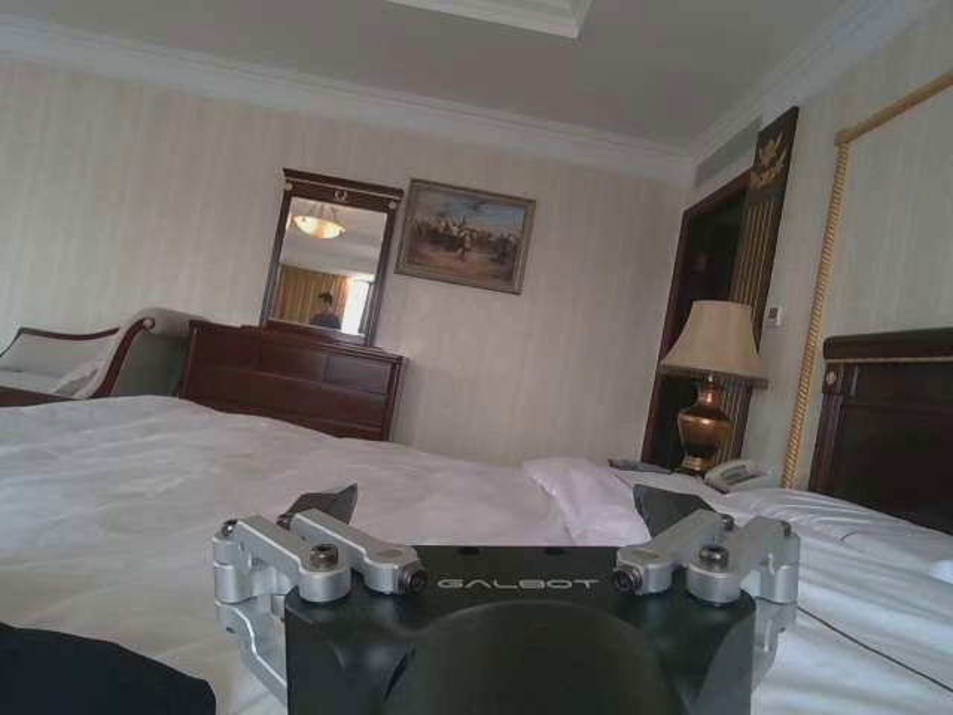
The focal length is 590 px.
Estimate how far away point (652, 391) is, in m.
3.685
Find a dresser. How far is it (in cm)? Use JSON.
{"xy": [292, 376], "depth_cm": 316.2}
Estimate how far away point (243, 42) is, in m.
3.298
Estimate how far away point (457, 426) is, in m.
3.670
